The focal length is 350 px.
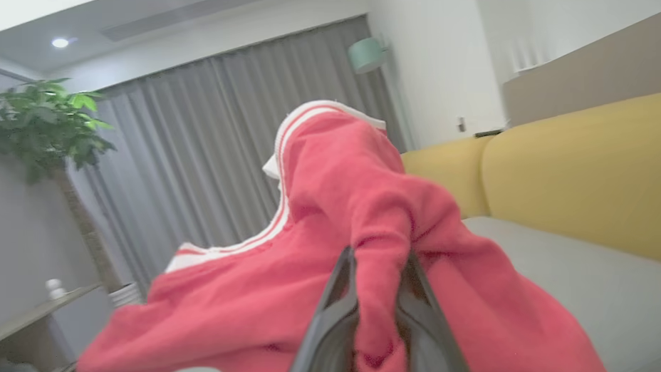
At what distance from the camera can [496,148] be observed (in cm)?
138.2

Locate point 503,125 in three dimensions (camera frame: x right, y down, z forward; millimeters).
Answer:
(899, -318, 1763)

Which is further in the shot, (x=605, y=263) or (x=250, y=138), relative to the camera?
(x=250, y=138)

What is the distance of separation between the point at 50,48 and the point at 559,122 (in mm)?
3631

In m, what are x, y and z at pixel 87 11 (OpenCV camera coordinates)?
(-1.739, -1.250, 2.812)

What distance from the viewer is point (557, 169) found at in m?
1.009

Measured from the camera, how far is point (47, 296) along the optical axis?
7.947 ft

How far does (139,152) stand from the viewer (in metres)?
3.481

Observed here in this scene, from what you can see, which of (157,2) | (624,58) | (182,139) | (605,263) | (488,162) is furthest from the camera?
(182,139)

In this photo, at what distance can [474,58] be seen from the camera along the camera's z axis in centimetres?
186.3

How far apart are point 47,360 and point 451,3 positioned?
2.977 metres

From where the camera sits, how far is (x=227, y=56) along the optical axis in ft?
11.627

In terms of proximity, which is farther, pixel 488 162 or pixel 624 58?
pixel 488 162

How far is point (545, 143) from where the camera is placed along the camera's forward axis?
1069 millimetres

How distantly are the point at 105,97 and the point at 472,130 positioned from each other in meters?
3.224

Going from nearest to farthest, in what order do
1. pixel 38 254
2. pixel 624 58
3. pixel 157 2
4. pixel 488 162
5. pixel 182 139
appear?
pixel 624 58, pixel 488 162, pixel 38 254, pixel 157 2, pixel 182 139

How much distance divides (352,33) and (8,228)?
3152 mm

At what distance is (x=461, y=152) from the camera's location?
5.624 ft

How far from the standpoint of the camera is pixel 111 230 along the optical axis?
344.5 centimetres

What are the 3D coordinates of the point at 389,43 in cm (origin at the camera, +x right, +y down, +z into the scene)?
(52.8, -125.4, 320.1)

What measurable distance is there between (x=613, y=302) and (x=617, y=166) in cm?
40.0

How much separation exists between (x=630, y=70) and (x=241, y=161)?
10.167ft

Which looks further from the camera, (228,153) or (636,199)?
(228,153)
